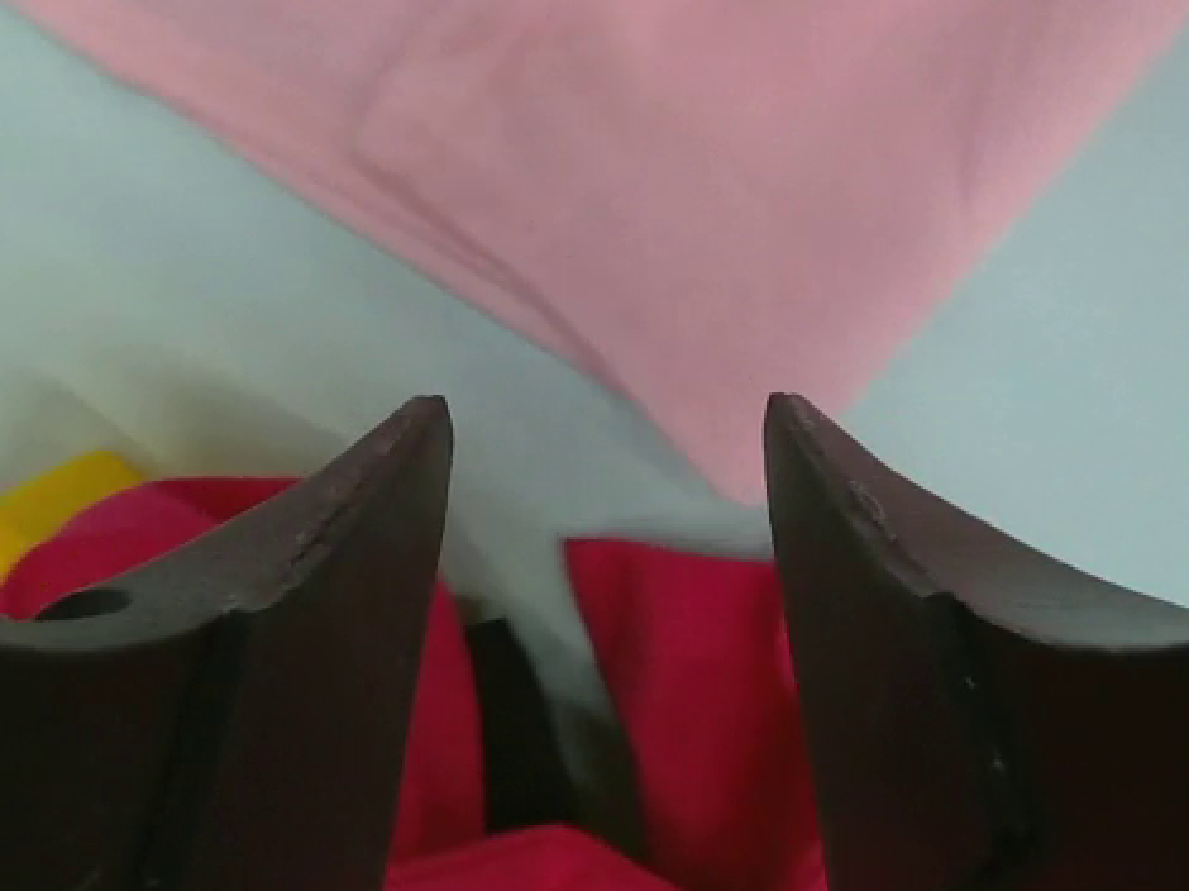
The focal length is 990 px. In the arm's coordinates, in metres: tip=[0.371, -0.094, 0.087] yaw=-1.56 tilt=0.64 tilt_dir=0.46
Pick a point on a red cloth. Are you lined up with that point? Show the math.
Red cloth: at (689, 639)
Where the gripper would land, going straight down: (711, 285)
Offset right in the picture ≈ -0.001 m
Offset up in the picture ≈ -0.085 m
Picture right, in the arm's axes = (cos(yaw), sin(yaw)) = (cos(-1.56), sin(-1.56)) = (0.011, -1.000)
Picture up, in the arm's axes = (-sin(yaw), cos(yaw)) = (1.000, 0.011)
Move = offset right × picture right + offset up × picture up = -0.001 × (0.011, -1.000) + (-0.085) × (1.000, 0.011) = (-0.085, 0.000) m
Goal = tip + move = (0.371, -0.094) + (-0.085, 0.000) = (0.286, -0.094) m
Distance to move = √((-0.085)² + 0.000²) = 0.085 m
Lined up (within 0.02 m)? 0.085 ≥ 0.02, so no
